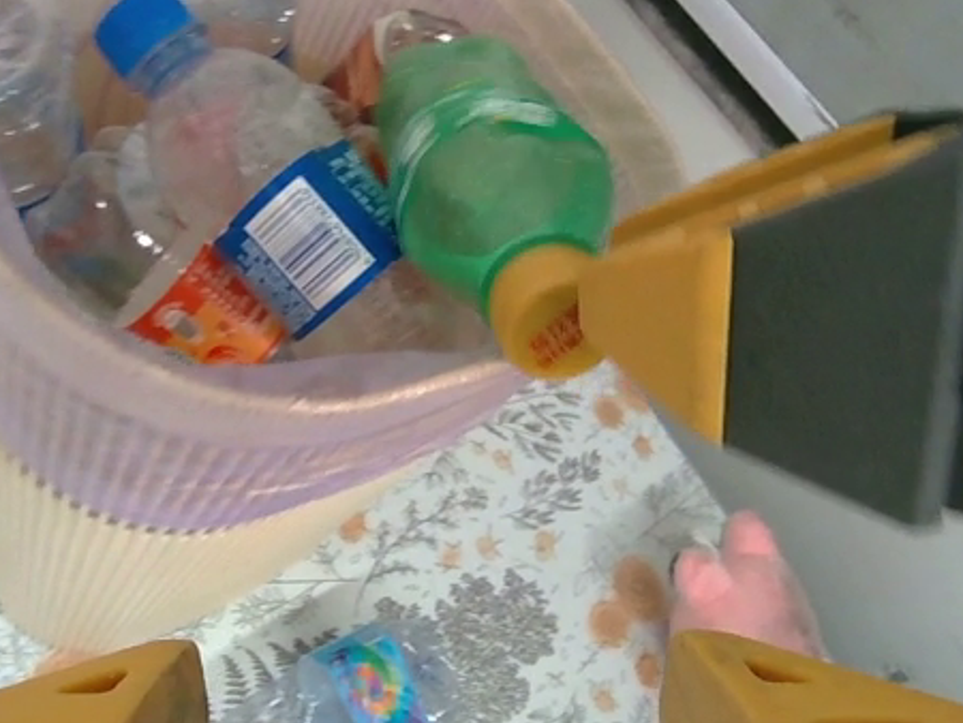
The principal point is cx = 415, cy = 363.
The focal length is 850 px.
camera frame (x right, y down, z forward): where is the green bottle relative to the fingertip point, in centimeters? (2.0, -7.9, 11.8)
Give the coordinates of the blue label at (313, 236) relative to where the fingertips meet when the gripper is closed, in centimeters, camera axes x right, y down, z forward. (-3.2, -7.3, 15.6)
